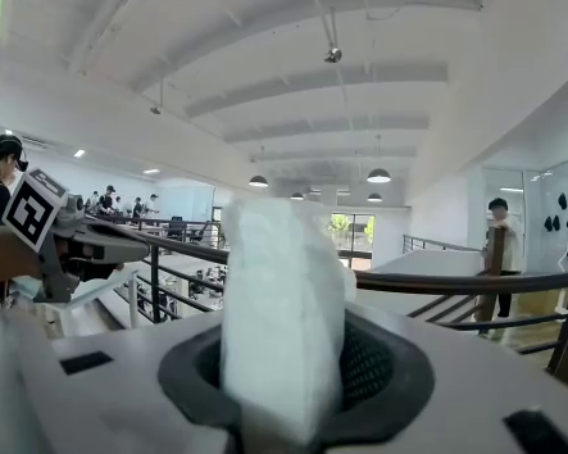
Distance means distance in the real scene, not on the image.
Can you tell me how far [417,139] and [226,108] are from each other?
4.761 metres

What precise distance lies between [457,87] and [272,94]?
3216mm

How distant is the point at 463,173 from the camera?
7.791 feet

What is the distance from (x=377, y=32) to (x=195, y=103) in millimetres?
3961

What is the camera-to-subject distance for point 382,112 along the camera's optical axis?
3.447 meters

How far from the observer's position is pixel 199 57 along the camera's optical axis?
211.3cm

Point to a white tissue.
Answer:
(282, 305)

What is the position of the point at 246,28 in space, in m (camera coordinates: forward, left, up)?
(1.714, 0.535, 2.454)

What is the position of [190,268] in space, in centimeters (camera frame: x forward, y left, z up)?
(495.9, 247.1, -112.9)

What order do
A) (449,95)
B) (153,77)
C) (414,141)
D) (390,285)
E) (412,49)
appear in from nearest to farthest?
(390,285) < (412,49) < (449,95) < (153,77) < (414,141)

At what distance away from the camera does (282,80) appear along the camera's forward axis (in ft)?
9.706

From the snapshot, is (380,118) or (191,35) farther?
(380,118)

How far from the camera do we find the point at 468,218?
2.358 m

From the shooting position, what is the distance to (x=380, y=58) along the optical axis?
6.842 feet

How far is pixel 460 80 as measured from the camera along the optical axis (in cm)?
165.5

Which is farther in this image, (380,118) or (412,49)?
(380,118)

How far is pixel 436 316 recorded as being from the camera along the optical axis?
5.643 ft

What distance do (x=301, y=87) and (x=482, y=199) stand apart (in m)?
3.712
